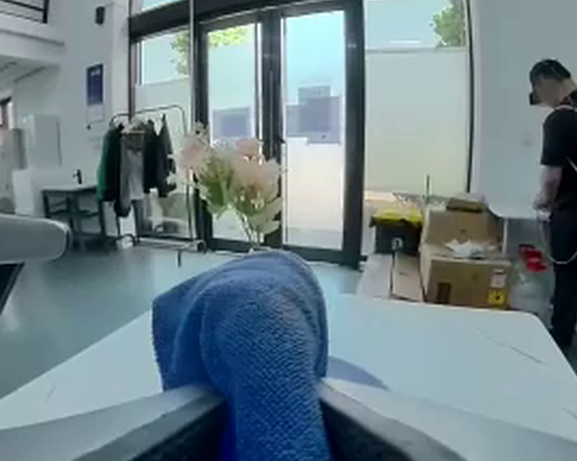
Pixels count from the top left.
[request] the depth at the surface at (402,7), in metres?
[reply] 2.384 m, roughly.
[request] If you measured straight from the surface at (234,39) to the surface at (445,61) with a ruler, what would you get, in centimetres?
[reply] They're about 194.3 cm apart.
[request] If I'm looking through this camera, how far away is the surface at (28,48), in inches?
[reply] Roughly 112.3 in.
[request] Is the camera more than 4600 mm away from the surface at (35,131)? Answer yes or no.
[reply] No
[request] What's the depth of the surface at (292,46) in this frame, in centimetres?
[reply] I'd estimate 272.5 cm.
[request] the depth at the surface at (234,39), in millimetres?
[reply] Close to 2850 mm.
